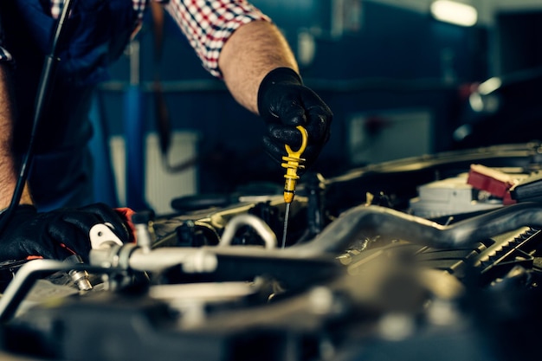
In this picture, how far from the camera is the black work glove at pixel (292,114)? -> Looks like 1.31 m.
